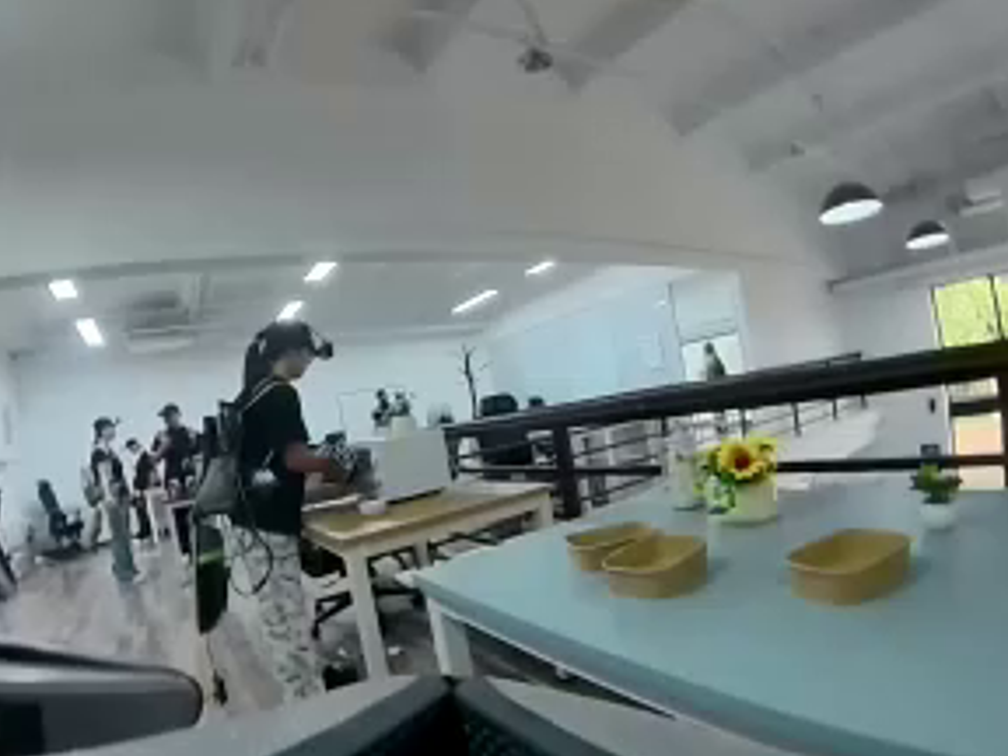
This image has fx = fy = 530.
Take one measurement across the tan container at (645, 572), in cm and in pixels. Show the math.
Real size ≈ 15.5 cm
Opposite edges: (603, 565), (705, 565)
Apparent size = 705 - 603 = 102 px
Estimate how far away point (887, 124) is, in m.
3.800
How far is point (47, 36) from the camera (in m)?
2.095
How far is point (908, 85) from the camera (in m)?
3.274
